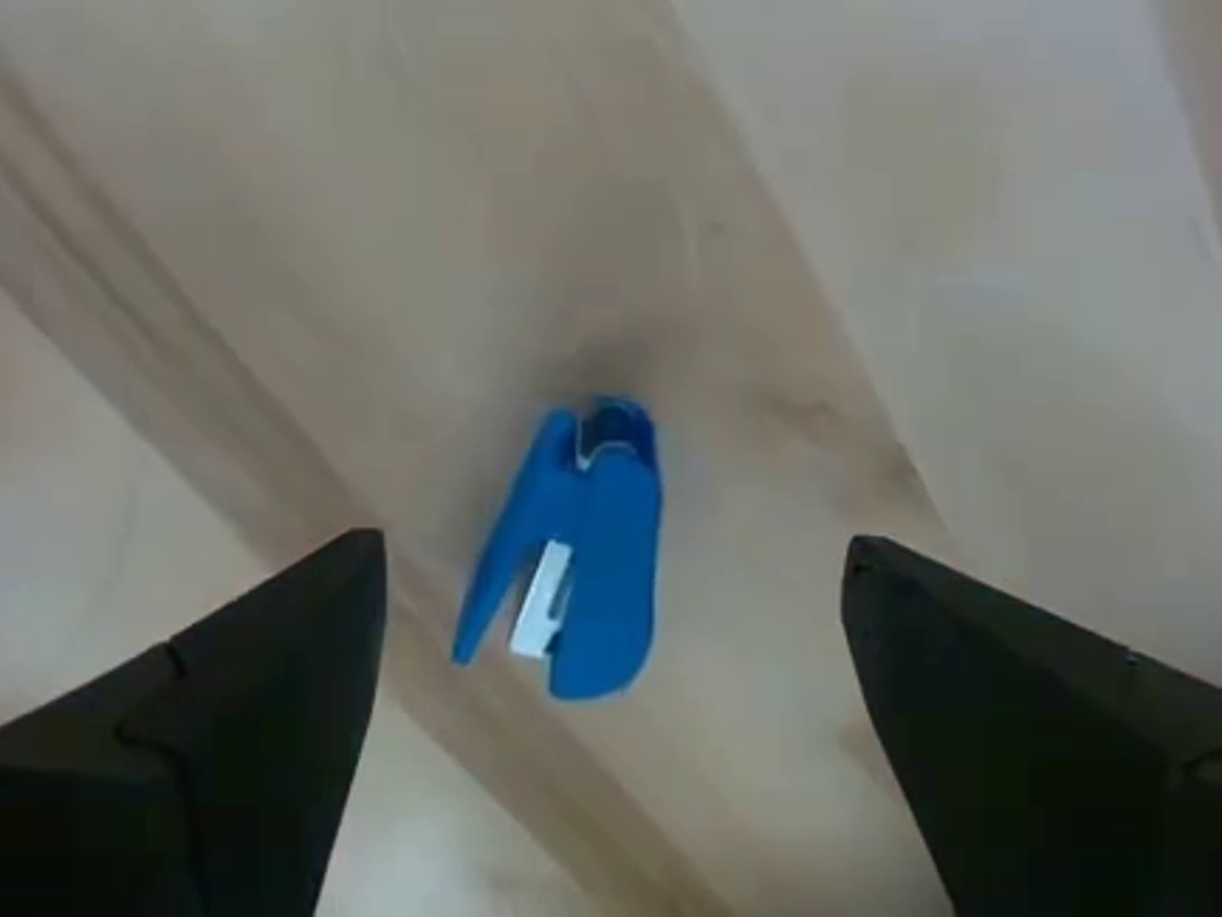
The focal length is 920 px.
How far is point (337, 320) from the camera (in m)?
0.113
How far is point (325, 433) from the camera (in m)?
0.121
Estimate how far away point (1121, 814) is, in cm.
6.2
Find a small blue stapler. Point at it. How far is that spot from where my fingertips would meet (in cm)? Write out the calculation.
Where the fingertips would meet: pixel (624, 571), depth ~ 10.9 cm
Small blue stapler: pixel (582, 506), depth ~ 10.8 cm
Forward = object depth - fingertip depth = 10.8 - 10.9 = -0.1 cm
Right of the fingertips ~ -0.5 cm
Down from the fingertips ~ -0.8 cm
Distance = sqrt(forward**2 + right**2 + down**2) = sqrt((-0.1)**2 + (-0.5)**2 + (-0.8)**2) = 0.9 cm
